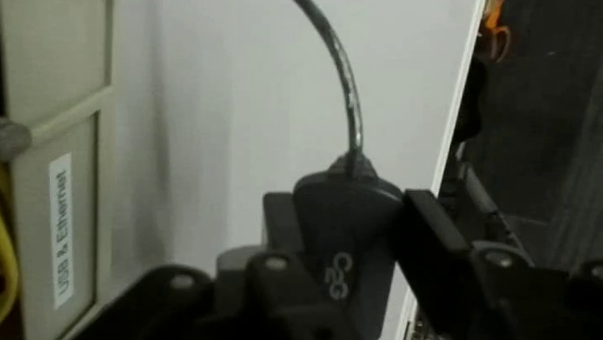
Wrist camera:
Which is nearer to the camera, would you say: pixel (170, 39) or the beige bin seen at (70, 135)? beige bin seen at (70, 135)
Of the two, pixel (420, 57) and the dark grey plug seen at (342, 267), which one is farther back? pixel (420, 57)
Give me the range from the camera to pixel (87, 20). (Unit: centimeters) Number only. 21.2
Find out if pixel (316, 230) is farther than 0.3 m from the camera Nope.
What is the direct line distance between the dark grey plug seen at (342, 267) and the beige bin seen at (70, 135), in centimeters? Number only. 11.3
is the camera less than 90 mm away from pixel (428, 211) Nope.
